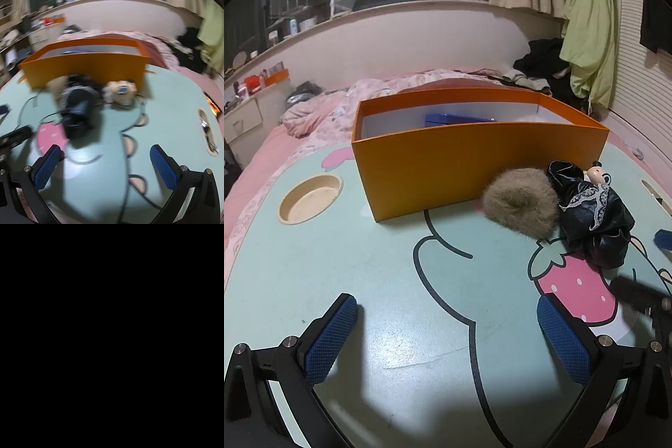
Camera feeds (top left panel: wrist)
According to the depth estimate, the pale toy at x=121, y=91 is 13.3 centimeters from the camera.
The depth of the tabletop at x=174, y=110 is 16.1 centimeters.
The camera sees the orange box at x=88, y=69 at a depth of 14.5 centimeters.
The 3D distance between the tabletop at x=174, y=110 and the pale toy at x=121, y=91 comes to 10.3 centimeters.
